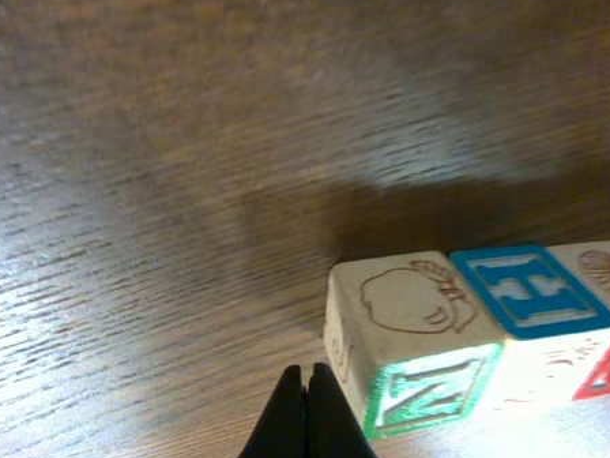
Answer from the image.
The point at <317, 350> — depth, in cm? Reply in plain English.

The point at <317, 350> has a depth from the camera of 12.7cm.

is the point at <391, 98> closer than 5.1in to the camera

Yep.

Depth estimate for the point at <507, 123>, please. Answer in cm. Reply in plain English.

From where the picture was taken, the point at <507, 123> is about 9.5cm away.

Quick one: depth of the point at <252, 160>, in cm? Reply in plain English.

Looking through the camera, the point at <252, 160> is about 8.6cm away.

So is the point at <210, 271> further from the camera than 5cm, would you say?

Yep.

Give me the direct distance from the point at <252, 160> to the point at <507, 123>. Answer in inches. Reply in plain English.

Taking depth into account, the point at <252, 160> and the point at <507, 123> are 2.2in apart.

